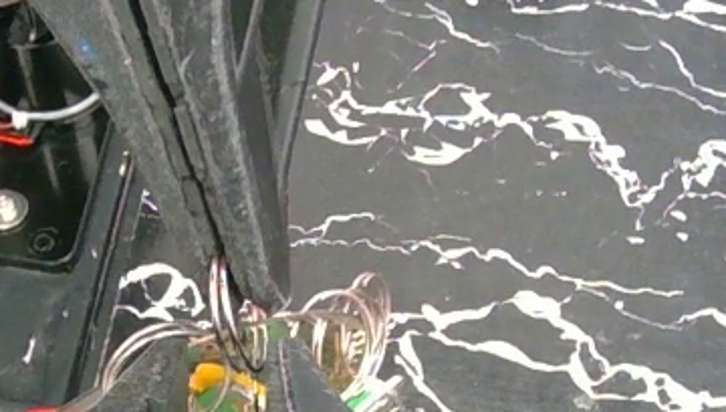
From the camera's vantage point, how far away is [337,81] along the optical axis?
0.450 meters

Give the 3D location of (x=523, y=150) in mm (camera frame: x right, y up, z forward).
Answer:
(77, 27, 444)

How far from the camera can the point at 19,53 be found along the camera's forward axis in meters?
0.341

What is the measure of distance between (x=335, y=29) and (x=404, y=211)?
0.376ft

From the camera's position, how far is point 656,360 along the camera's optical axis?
15.52 inches

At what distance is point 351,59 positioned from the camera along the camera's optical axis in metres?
0.459

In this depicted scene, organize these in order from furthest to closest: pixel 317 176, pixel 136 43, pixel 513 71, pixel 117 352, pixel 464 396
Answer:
pixel 513 71
pixel 317 176
pixel 464 396
pixel 117 352
pixel 136 43

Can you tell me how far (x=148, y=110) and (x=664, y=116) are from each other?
0.386m

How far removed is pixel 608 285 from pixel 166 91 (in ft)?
1.036

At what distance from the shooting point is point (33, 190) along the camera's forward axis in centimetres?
38.2

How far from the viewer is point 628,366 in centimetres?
39.0

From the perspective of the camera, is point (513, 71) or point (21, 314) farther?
point (513, 71)

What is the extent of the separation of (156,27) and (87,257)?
26.8 centimetres

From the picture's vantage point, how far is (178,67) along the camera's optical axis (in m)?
0.129

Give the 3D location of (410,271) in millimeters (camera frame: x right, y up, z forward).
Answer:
(20, -30, 398)

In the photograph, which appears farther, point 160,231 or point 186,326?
point 160,231

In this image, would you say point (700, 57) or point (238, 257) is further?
point (700, 57)

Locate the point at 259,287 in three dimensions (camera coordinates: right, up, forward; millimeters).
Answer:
(-17, -13, 139)

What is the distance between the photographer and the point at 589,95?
0.469 m

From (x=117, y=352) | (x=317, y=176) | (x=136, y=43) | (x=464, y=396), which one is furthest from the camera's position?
(x=317, y=176)

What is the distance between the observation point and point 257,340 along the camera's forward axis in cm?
14.7

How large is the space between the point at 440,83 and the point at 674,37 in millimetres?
138
